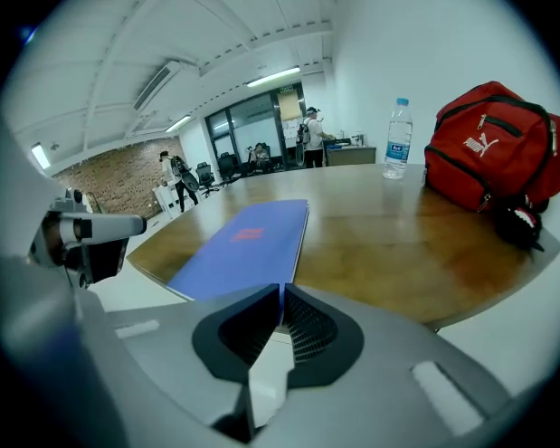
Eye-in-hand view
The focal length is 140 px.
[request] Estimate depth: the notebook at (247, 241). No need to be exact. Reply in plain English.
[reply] The depth at the notebook at (247, 241) is 19 cm.
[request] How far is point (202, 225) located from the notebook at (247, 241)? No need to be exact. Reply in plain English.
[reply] Between point (202, 225) and the notebook at (247, 241), the distance is 15 cm.
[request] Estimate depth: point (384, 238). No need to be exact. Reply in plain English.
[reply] The estimated depth of point (384, 238) from the camera is 14 cm.
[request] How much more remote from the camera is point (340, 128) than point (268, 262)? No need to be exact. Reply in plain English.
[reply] Point (340, 128) is farther from the camera than point (268, 262) by 226 cm.
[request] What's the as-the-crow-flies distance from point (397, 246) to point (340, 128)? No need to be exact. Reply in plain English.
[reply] The segment joining point (397, 246) and point (340, 128) has a length of 330 cm.
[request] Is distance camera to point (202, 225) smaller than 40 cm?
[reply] yep
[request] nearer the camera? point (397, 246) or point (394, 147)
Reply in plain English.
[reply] In this photo, of point (397, 246) and point (394, 147), the one closer to the camera is point (397, 246).
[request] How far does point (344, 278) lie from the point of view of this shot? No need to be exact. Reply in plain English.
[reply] The distance between the lens and point (344, 278) is 12 cm.
